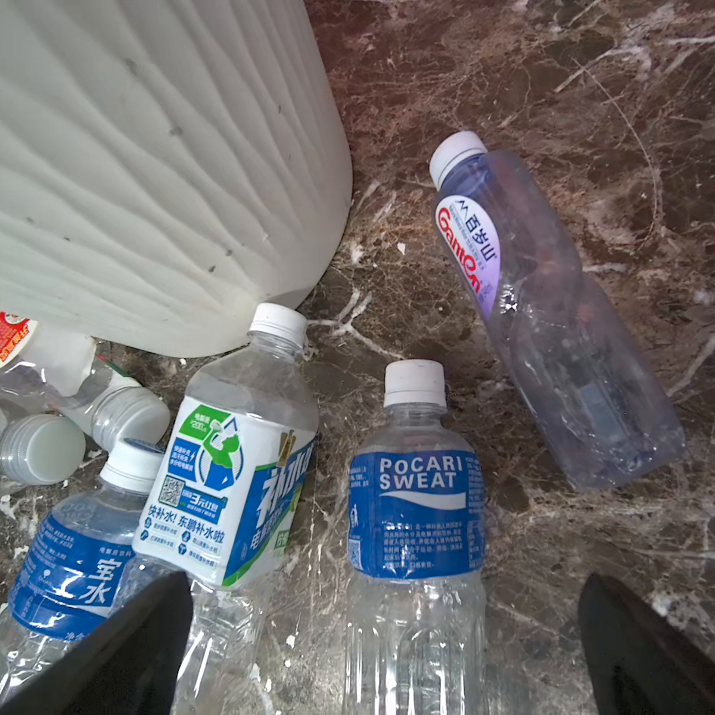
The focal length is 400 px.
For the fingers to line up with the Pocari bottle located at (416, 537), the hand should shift 0.6 in right.
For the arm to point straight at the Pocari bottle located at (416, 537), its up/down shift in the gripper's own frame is 1.6 in down.
